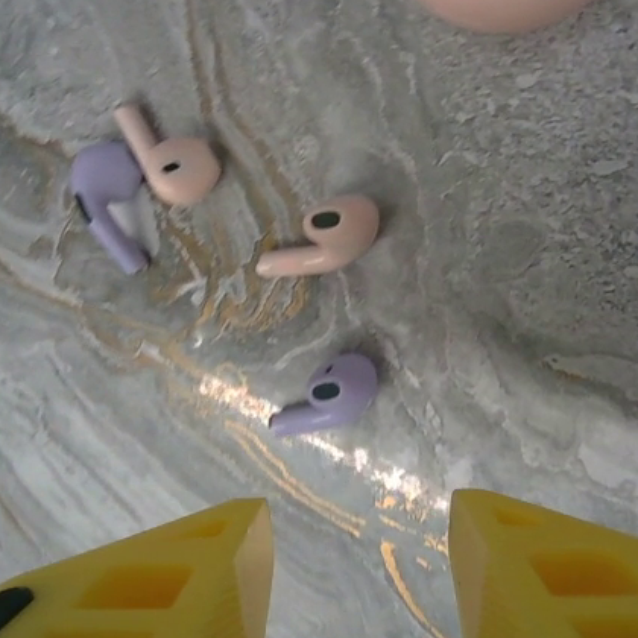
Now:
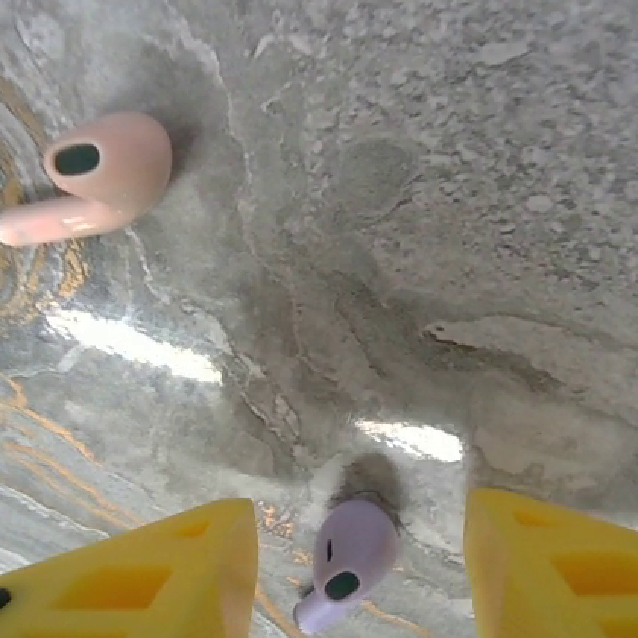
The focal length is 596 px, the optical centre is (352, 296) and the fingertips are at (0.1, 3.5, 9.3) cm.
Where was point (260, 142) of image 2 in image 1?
[437, 219]
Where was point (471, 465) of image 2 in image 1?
[574, 475]
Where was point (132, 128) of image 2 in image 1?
[358, 204]
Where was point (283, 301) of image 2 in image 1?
[440, 330]
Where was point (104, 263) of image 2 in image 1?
[319, 294]
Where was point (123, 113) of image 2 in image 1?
[351, 195]
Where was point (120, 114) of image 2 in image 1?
[349, 195]
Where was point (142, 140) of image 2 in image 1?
[363, 212]
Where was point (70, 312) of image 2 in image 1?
[290, 327]
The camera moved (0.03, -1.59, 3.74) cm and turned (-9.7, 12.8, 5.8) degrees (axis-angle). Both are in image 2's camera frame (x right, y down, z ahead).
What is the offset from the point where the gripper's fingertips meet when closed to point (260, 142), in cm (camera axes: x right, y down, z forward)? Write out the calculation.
Match in image 1: (437, 219)
Lens distortion: small
Corrected for the turn = (437, 219) rotated by (9.7, -12.8, -5.8) degrees = (290, 112)
Parallax in x = 290 - 260 = 30 px
Pixels from centre = 290 - 352 = -62 px
Depth = (focal length × move right - pixels from centre × move ahead) / parallax = (596 × 0.03 - (-62) × 3.74) / 30 = (17.88 - (-231.88)) / 30 = 249.76 / 30 = 8.3 cm
Right of the camera = (x - centre x) × depth / focal length = (260 - 352) × 8.3 / 596 = -1.3 cm
Down from the camera = (y - centre y) × depth / focal length = (142 - 296) × 8.3 / 596 = -2.1 cm
Offset = (right, down, depth) - fingertips = (-1.3, -2.1, 8.3) - (0.1, 3.5, 9.3) = (-1.4, -5.6, -1.0) cm
Would closing now pinch that exact spot? no
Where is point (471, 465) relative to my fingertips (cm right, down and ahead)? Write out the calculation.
Match in image 1: (574, 475)
Lens distortion: small
Corrected for the turn = (574, 475) rotated by (9.7, -12.8, -5.8) degrees = (438, 348)
Parallax in y = 348 - 465 = -117 px
Pixels from centre = 348 - 296 = 52 px
Depth = (focal length × move down - pixels from centre × move ahead) / parallax = (596 × (-1.59) - 52 × 3.74) / (-117) = (-947.64 - 194.48) / (-117) = -1142.12 / (-117) = 9.8 cm
Right of the camera = (x - centre x) × depth / focal length = (471 - 352) × 9.8 / 596 = 2.0 cm
Down from the camera = (y - centre y) × depth / focal length = (465 - 296) × 9.8 / 596 = 2.8 cm
Offset = (right, down, depth) - fingertips = (2.0, 2.8, 9.8) - (0.1, 3.5, 9.3) = (1.9, -0.7, 0.5) cm
Would closing now pinch that exact spot? maybe
